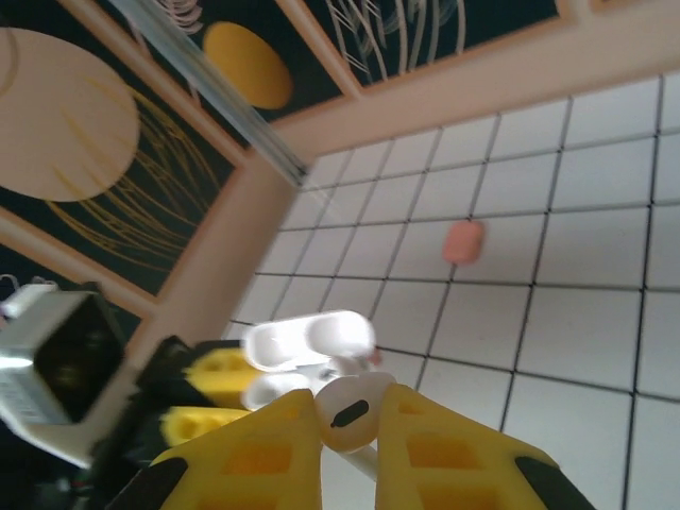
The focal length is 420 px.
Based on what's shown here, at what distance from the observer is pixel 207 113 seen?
0.82 m

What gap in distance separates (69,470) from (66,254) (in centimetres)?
54.3

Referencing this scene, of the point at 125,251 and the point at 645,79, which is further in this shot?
the point at 125,251

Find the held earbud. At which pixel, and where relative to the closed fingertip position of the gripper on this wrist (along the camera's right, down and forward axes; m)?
(345, 408), offset (-0.001, -0.004, -0.007)

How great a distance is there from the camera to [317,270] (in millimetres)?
696

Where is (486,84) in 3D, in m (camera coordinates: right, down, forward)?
(0.217, -0.260, 0.619)

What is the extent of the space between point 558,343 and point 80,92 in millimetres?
758

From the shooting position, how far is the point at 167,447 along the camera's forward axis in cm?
16.7

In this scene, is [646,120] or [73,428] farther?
[646,120]

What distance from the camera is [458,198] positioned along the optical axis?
1.957 ft

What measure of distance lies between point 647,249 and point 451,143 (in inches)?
13.49

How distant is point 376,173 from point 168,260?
0.41 m

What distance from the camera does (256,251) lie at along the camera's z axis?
88.8 cm

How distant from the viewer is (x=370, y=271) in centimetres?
62.0

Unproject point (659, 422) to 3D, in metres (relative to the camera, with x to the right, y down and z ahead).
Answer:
(0.252, 0.128, 0.327)

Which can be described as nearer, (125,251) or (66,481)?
(66,481)

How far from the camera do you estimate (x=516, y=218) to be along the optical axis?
1.692 ft

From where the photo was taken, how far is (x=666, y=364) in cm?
34.5
